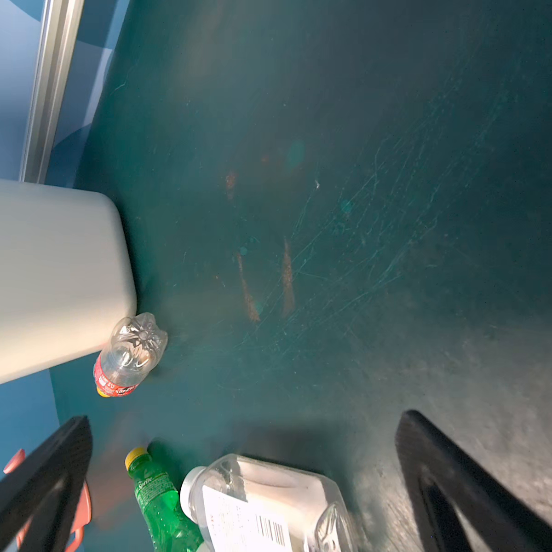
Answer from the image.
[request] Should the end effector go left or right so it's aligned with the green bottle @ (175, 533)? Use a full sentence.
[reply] In this image, the green bottle @ (175, 533) sits on the gripper's left.
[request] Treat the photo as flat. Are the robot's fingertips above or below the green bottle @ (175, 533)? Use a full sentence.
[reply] The robot's fingertips appear above the green bottle @ (175, 533) in the photo.
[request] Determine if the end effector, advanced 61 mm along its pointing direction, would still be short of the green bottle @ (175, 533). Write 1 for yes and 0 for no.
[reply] 1
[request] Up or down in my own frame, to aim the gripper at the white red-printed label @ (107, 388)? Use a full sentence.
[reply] For pointing at the white red-printed label @ (107, 388), the required vertical shift in the gripper frame is down.
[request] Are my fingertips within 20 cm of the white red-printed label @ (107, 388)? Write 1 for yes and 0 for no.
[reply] 0
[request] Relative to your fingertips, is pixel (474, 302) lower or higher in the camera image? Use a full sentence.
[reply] In the camera image, pixel (474, 302) appears higher than the fingertips.
